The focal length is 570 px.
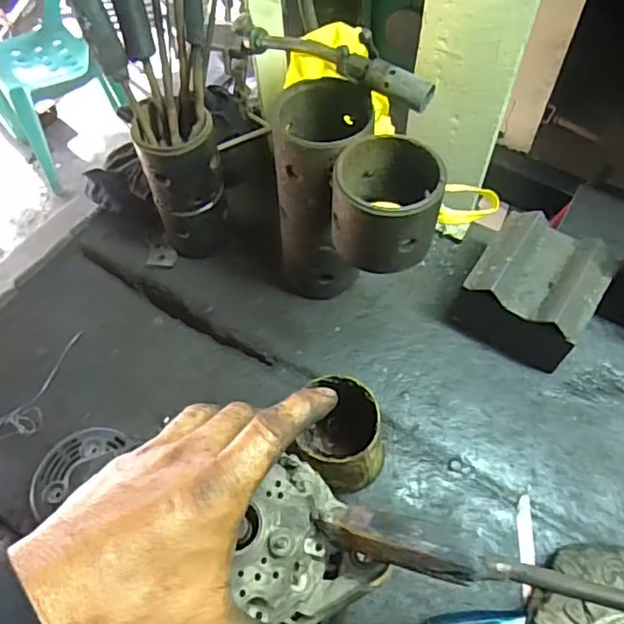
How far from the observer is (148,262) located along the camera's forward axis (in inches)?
26.65

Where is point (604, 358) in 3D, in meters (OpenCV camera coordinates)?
(0.309, 0.050, 0.606)

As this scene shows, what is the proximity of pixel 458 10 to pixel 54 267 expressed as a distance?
1.810ft

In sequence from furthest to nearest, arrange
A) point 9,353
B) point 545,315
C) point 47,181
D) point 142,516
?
point 47,181
point 9,353
point 545,315
point 142,516

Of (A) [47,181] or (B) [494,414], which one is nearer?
(B) [494,414]

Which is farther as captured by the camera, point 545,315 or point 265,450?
point 545,315

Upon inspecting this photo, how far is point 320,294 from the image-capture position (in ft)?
2.129

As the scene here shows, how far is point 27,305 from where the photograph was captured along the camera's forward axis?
2.121ft

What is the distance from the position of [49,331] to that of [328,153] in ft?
1.238

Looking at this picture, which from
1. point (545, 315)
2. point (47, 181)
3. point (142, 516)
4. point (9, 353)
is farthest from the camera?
point (47, 181)

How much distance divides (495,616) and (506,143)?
0.868m

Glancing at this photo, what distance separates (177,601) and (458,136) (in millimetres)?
687

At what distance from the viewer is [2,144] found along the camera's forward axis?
8.145ft

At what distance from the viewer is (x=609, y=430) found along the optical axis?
57.2cm

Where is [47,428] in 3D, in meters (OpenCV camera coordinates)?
(-0.276, 0.122, 0.599)

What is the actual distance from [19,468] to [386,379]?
15.23 inches

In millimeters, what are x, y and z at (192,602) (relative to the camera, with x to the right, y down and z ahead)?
(-54, 132, 260)

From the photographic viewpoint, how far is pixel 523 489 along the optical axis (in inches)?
21.50

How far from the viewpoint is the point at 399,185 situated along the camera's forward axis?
0.528m

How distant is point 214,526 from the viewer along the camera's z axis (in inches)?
10.53

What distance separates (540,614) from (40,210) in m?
2.219

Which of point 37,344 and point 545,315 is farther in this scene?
point 37,344

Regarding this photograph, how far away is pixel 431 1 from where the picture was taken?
26.47 inches
